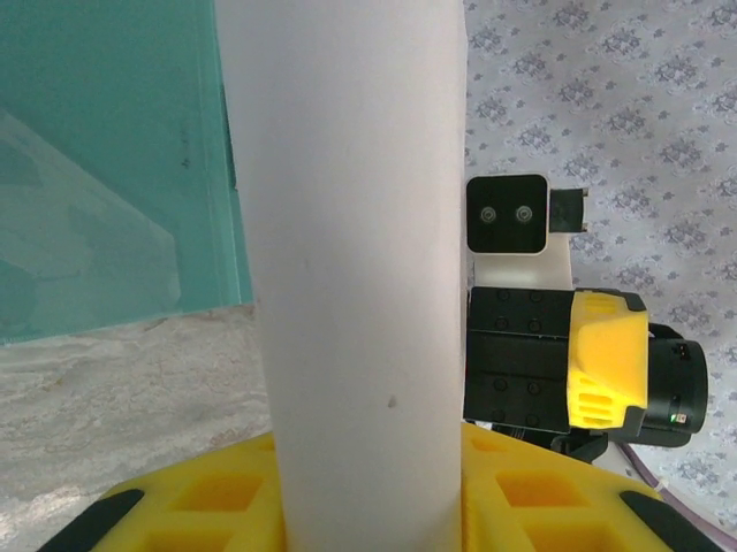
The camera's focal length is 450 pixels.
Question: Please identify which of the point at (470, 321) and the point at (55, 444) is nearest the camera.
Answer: the point at (470, 321)

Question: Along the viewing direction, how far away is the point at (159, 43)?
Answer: 35.1 cm

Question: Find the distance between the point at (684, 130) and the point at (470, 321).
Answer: 60.1 cm

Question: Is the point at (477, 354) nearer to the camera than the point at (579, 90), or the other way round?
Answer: the point at (477, 354)

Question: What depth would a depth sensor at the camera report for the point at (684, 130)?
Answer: 62.8 cm

